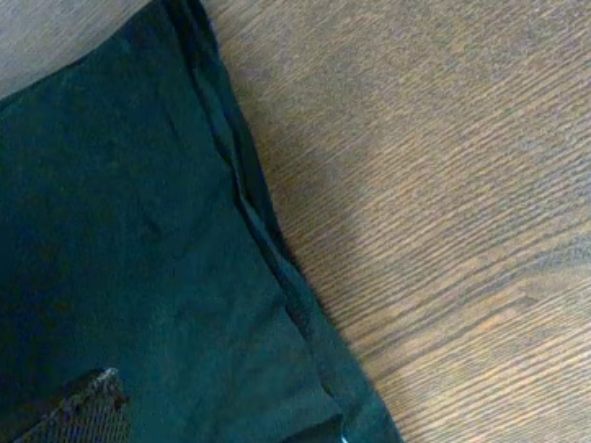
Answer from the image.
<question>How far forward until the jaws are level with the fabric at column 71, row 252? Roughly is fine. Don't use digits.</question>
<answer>Seventeen centimetres</answer>
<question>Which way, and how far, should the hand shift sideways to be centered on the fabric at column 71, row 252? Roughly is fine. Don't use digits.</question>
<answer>Left sixteen centimetres</answer>
